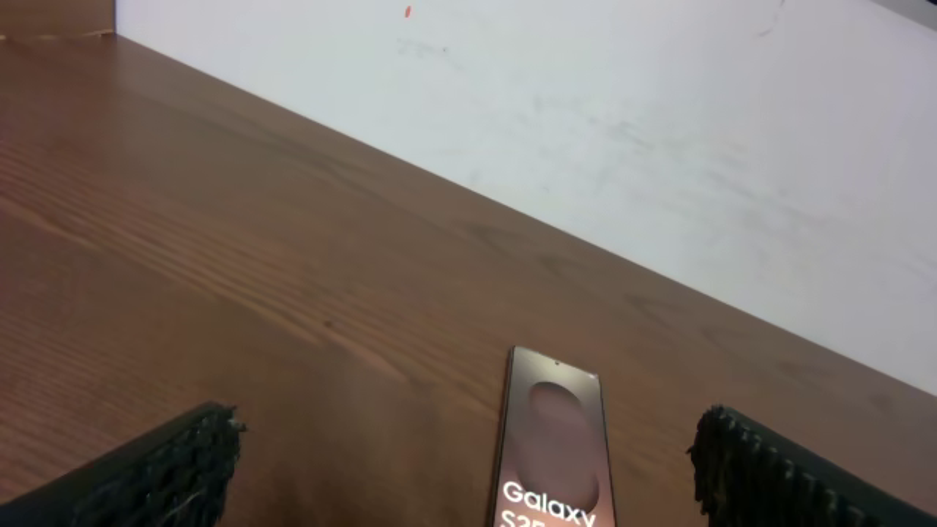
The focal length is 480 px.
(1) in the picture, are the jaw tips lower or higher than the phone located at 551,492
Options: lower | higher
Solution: higher
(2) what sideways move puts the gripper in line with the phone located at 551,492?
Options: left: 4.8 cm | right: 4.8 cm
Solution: right: 4.8 cm
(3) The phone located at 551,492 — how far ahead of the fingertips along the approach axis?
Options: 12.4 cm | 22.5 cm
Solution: 12.4 cm
